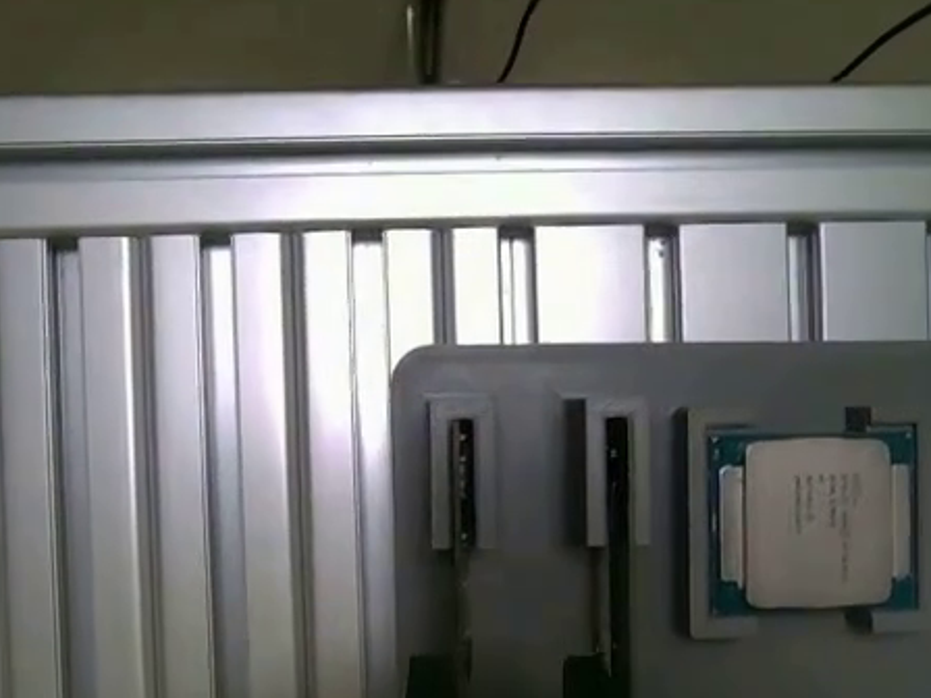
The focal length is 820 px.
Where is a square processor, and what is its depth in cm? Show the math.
Location: (809, 509)
Opposite edges: (712, 522), (914, 519)
Apparent size = √((914 − 712)² + (522 − 519)²) = 202 px
True size ≈ 5.1 cm
Distance from the camera = focal length × true size ÷ apparent size = 820 × 5.1 ÷ 202 = 20.7 cm
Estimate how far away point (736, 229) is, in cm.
22.3
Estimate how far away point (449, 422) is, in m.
0.189
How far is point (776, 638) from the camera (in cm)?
21.6
